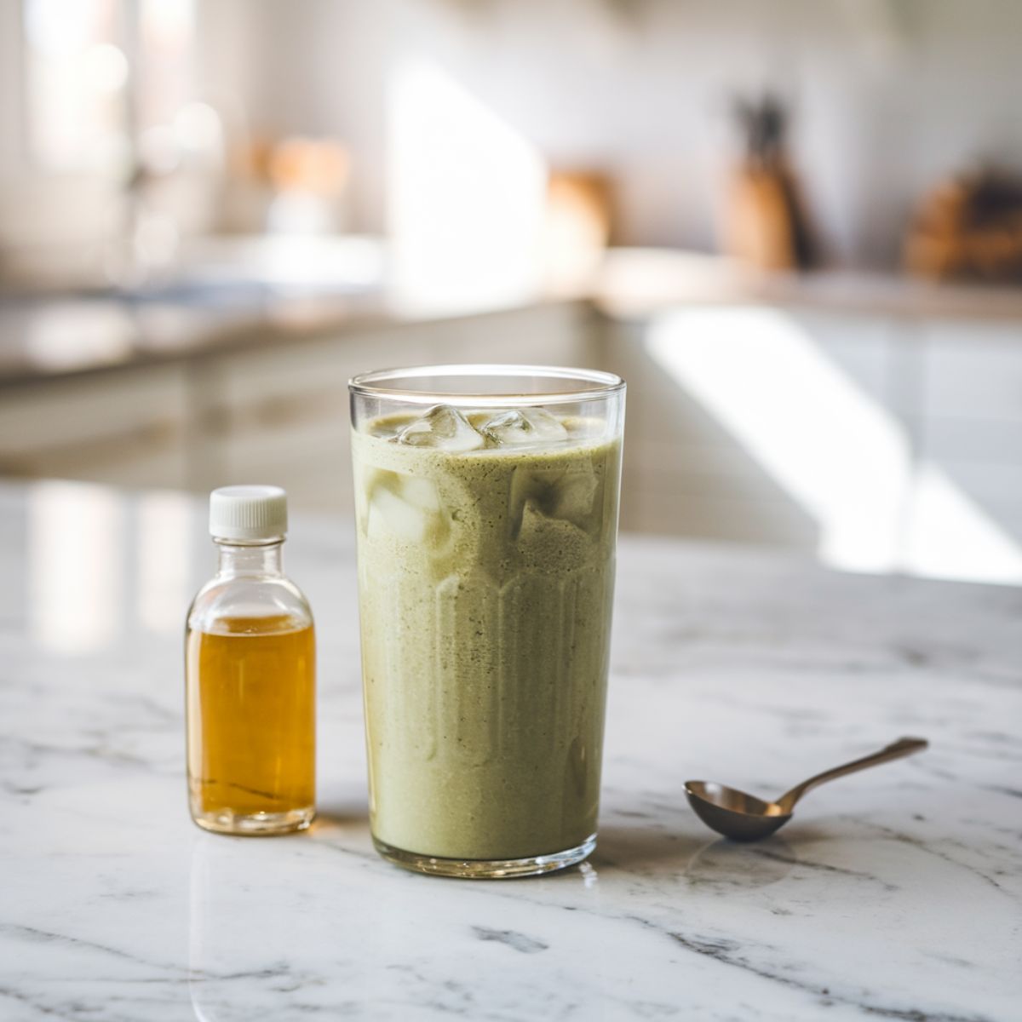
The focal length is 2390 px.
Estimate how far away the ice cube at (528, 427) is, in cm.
65.8
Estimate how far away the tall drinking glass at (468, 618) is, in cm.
66.8
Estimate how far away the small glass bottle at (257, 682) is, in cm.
71.6
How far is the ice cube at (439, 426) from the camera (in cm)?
65.6
